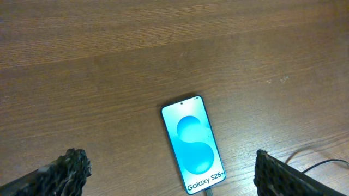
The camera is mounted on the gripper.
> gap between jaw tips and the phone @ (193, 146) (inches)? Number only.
8.2
